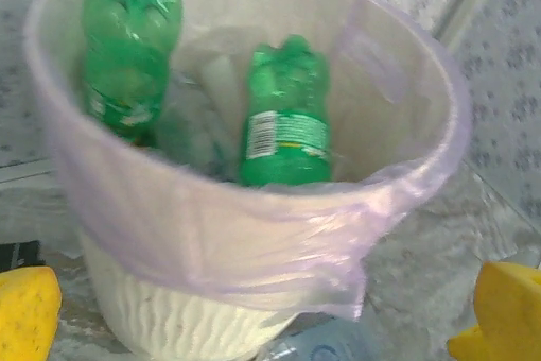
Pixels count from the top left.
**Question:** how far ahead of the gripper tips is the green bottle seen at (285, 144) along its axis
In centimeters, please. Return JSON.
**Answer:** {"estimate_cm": 15.4}

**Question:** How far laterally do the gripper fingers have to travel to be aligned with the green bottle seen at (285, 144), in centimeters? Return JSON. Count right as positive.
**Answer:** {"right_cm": 1.3}

